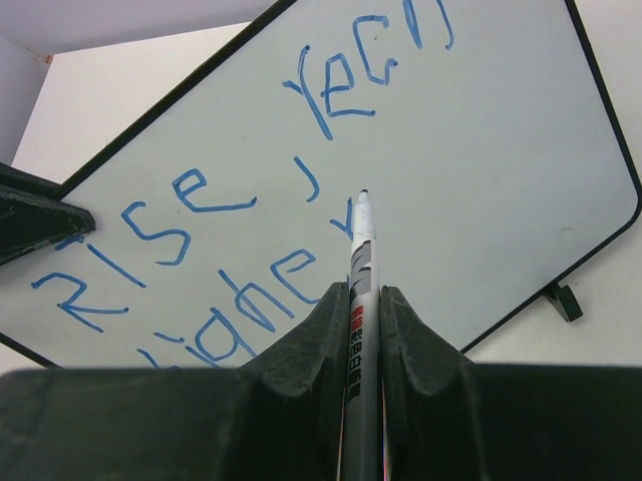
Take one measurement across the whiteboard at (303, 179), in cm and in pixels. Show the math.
Physical size ≈ 38.2 cm
Edge pixels: (66, 199), (627, 153)
Size in pixels = √((627 - 66)² + (199 - 153)²) = 563 px
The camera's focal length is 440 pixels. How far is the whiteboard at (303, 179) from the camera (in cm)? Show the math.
Distance from the camera = focal length × physical size / size in pixels = 440 × 38.2 / 563 = 29.9 cm
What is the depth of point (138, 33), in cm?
70.6
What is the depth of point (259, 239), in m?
0.293
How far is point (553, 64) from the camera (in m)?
0.282
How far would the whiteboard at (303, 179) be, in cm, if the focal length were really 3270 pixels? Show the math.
Distance from the camera = focal length × physical size / size in pixels = 3270 × 38.2 / 563 = 221.9 cm
